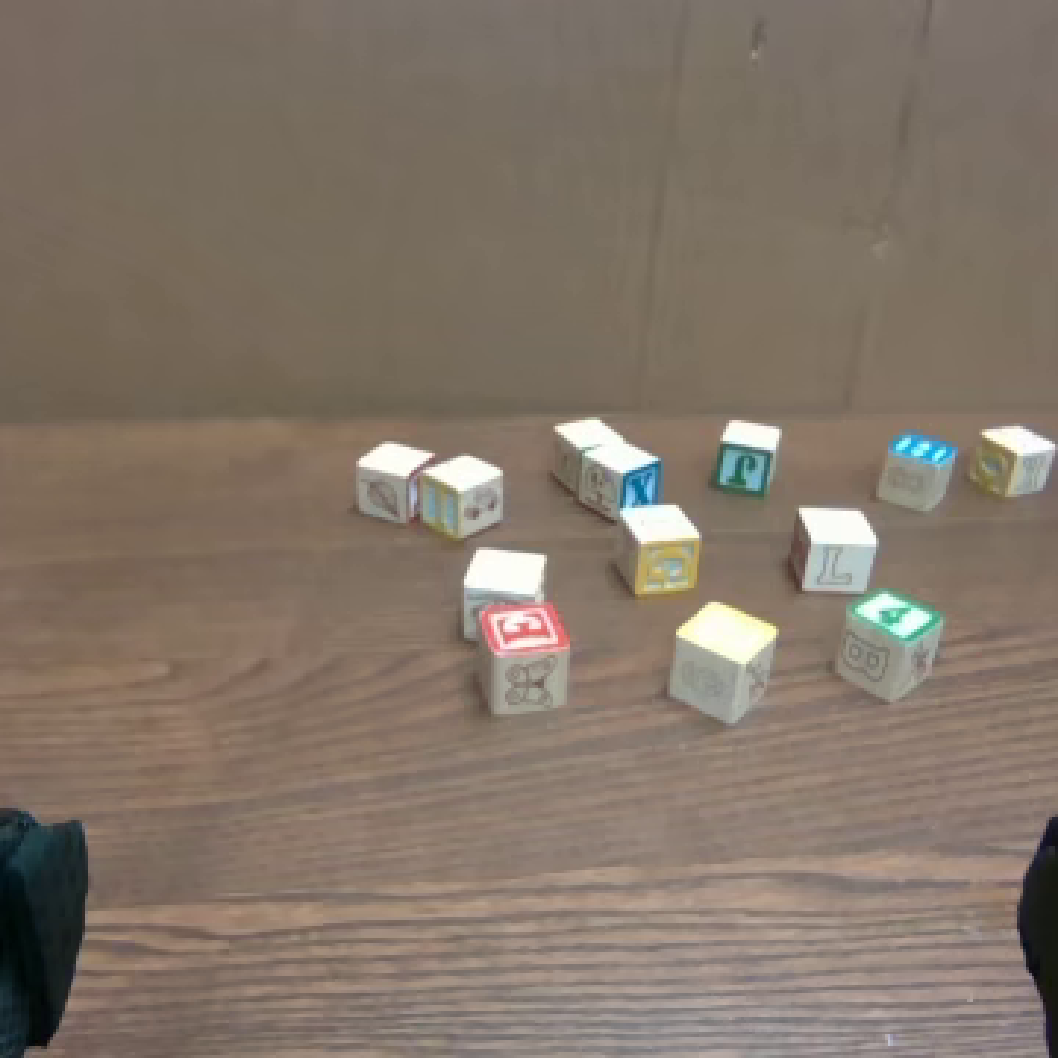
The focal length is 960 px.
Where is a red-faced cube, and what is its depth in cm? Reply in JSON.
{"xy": [521, 630], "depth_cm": 36.7}
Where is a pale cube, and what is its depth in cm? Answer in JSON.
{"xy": [894, 627], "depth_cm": 37.8}
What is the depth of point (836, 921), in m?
0.293
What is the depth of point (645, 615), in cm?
43.4
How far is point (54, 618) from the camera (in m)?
0.416
